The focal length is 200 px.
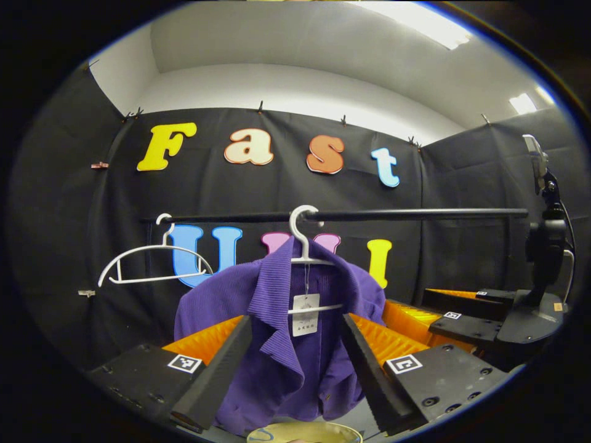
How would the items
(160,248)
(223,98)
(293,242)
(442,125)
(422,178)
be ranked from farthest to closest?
(442,125)
(223,98)
(422,178)
(160,248)
(293,242)

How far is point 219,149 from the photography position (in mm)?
835

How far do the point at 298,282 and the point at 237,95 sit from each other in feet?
5.78

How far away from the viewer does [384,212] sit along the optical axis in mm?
261

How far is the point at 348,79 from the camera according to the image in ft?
5.15

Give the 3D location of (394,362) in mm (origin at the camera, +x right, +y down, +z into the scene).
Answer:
(47, 76, 61)

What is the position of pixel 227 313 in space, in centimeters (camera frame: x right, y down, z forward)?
(-10.0, 15.2, 24.7)

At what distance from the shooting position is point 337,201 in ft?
2.98

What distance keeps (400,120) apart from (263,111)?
1.45m

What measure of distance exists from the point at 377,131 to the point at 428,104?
64.45 inches

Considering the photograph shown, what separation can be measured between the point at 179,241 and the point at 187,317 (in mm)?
622

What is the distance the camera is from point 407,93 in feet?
5.24

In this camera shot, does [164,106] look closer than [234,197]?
No

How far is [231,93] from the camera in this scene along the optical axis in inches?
51.82

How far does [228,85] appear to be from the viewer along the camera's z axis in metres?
1.32

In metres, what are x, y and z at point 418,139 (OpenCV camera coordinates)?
(0.918, -0.707, 1.148)

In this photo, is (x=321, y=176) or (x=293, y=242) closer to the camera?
(x=293, y=242)

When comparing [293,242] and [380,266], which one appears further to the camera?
[380,266]

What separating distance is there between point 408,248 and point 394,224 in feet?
0.57

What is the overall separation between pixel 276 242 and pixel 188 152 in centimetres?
64.7

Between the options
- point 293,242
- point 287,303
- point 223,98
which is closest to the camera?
point 287,303

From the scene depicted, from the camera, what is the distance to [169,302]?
0.68 metres

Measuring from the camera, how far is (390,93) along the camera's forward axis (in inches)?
62.60
